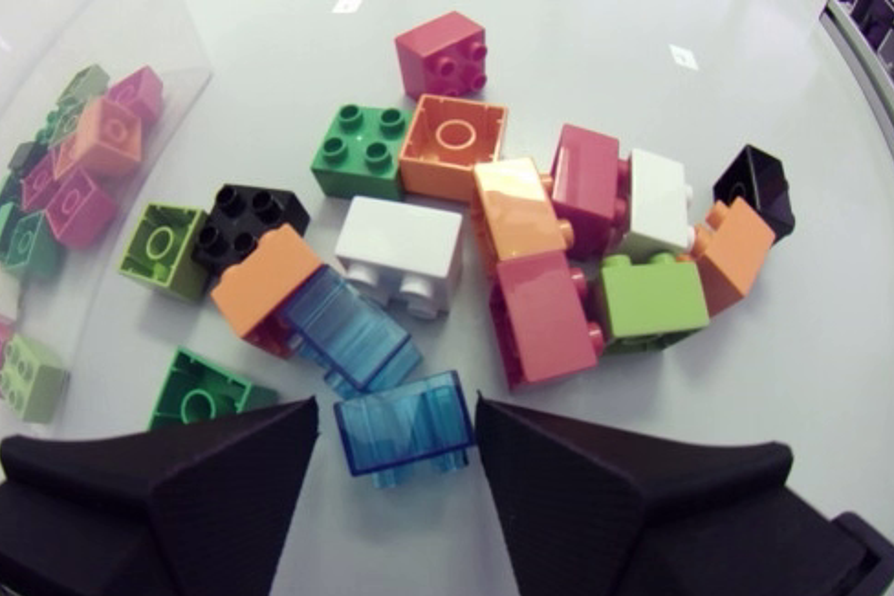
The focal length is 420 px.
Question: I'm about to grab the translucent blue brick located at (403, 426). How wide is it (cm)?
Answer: About 2.2 centimeters.

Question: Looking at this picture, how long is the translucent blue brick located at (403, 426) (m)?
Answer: About 0.033 meters.

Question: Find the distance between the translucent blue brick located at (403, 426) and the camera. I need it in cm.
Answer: About 10.2 centimeters.

